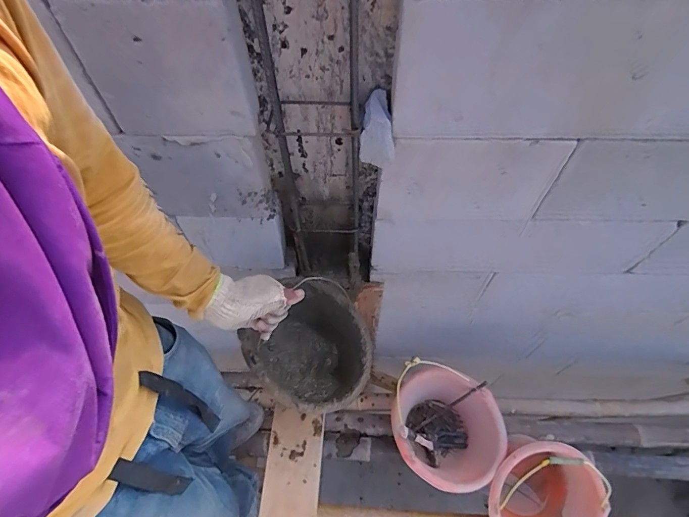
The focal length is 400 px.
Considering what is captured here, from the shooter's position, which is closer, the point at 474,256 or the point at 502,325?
the point at 474,256

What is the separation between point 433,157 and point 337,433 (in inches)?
35.28

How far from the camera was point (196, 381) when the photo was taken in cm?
63.8

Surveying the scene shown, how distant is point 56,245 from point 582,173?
711mm

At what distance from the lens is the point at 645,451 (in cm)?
114.5

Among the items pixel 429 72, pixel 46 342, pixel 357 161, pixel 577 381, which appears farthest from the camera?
pixel 577 381

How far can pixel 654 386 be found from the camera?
1543mm

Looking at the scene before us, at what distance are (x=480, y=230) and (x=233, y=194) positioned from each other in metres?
0.483

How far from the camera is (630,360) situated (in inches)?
54.83

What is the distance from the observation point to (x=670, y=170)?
637 millimetres

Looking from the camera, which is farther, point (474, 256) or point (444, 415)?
point (444, 415)

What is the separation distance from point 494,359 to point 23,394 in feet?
4.576

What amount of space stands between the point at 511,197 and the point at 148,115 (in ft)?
1.981

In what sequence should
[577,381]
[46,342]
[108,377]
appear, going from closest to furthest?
[46,342], [108,377], [577,381]

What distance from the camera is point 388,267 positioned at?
918 millimetres

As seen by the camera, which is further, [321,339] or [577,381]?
[577,381]

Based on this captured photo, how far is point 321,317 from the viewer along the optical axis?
82.6cm

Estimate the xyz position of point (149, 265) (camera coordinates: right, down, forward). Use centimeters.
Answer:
(-23.3, 0.8, 47.7)

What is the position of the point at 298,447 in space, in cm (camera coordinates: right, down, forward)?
(-9.1, 37.3, 79.0)

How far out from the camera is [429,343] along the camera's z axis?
1.316 meters

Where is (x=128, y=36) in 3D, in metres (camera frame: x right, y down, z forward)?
(-0.263, -0.271, 0.486)

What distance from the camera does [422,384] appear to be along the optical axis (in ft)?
3.703

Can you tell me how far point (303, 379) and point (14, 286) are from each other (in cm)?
64.0
